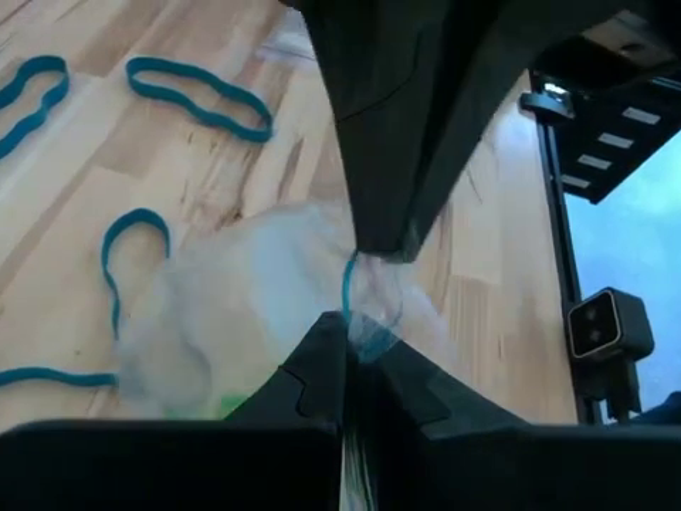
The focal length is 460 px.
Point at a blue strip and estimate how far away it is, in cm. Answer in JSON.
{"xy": [139, 64], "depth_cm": 45.5}
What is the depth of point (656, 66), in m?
0.143
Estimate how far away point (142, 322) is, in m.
0.308
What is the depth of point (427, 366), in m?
0.077
